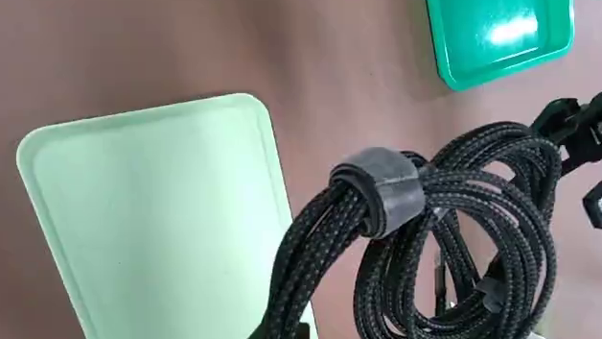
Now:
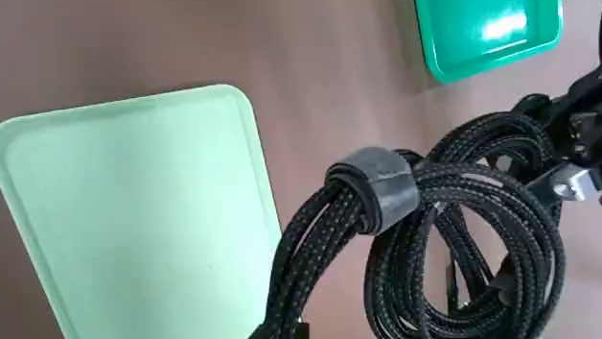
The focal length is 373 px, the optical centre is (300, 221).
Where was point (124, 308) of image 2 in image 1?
[144, 312]
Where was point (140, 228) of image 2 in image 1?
[160, 233]
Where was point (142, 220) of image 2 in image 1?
[162, 226]
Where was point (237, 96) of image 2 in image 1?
[254, 104]
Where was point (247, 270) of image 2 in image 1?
[263, 275]
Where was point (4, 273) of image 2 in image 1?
[31, 277]
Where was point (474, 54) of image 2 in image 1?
[487, 61]
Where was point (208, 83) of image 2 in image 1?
[226, 92]
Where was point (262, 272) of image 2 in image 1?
hidden
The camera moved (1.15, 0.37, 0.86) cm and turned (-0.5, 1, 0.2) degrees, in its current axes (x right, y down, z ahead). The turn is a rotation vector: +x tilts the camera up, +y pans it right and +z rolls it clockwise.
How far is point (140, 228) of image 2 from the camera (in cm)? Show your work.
In image 1: (160, 233)
Lens distortion: small
With the camera's turn undone = (160, 233) rotated by (0.5, -1, -0.2) degrees = (153, 230)
Disparity in x = 153 − 140 = 13 px
Pixels from centre = 153 − 300 = -147 px
Depth = (focal length × move right − pixels from centre × move ahead) / disparity = (373 × 1.15 − (-147) × 0.86) / 13 = (428.95 − (-126.42)) / 13 = 555.37 / 13 = 42.7 cm
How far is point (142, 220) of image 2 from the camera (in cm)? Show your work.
In image 1: (162, 226)
Lens distortion: small
With the camera's turn undone = (162, 226) rotated by (0.5, -1, -0.2) degrees = (155, 223)
Disparity in x = 155 − 142 = 13 px
Pixels from centre = 155 − 300 = -145 px
Depth = (focal length × move right − pixels from centre × move ahead) / disparity = (373 × 1.15 − (-145) × 0.86) / 13 = (428.95 − (-124.7)) / 13 = 553.65 / 13 = 42.6 cm
